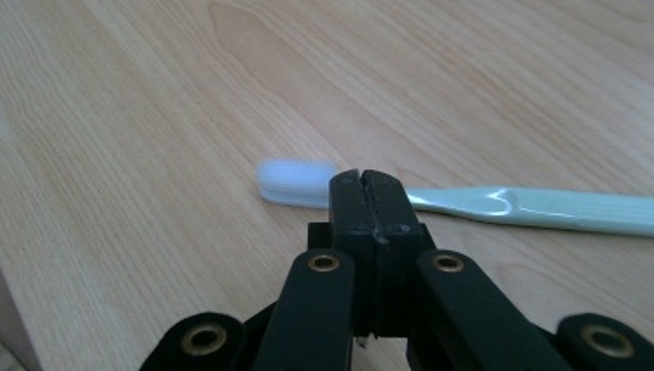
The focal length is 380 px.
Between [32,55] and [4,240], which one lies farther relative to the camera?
[32,55]

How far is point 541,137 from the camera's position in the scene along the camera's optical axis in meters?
0.140

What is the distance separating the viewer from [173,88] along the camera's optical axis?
0.540 feet

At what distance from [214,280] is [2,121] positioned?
0.124m

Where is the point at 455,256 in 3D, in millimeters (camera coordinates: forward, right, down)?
(73, 25, 14)

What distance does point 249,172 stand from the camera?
143mm

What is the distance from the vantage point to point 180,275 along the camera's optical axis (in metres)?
0.127

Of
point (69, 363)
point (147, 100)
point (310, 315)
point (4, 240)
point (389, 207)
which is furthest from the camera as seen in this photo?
point (147, 100)

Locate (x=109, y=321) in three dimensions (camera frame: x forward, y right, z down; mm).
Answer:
(122, -70, 43)

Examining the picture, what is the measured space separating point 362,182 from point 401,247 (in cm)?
2.7

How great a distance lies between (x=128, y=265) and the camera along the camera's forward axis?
0.130 metres

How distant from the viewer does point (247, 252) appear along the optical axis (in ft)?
0.423

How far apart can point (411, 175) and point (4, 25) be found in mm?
216

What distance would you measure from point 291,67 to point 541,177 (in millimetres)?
108

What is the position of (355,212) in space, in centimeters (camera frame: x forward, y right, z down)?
(8.3, 0.6, 0.6)

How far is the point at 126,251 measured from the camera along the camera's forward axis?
13.3cm

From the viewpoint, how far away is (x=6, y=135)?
0.524 ft

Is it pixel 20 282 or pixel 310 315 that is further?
pixel 20 282

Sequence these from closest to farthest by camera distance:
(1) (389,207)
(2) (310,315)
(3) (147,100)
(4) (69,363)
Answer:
(2) (310,315) < (1) (389,207) < (4) (69,363) < (3) (147,100)

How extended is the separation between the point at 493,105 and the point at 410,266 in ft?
0.326

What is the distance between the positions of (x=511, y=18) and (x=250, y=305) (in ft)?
0.534

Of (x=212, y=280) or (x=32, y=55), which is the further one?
(x=32, y=55)

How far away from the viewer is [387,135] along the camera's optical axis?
0.145 m
